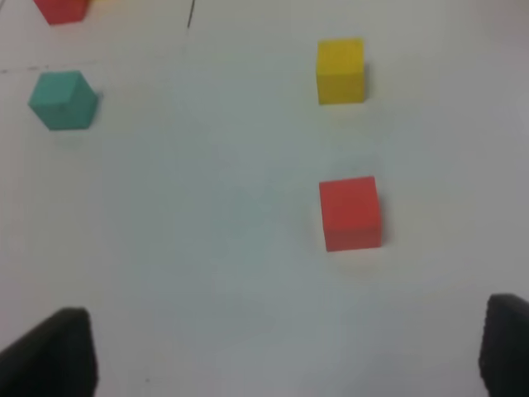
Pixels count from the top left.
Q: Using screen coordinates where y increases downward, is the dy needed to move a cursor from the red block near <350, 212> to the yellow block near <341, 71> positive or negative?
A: Negative.
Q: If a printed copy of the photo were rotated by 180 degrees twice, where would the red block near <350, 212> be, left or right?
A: Right.
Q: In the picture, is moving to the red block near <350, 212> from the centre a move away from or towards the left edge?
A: Away from.
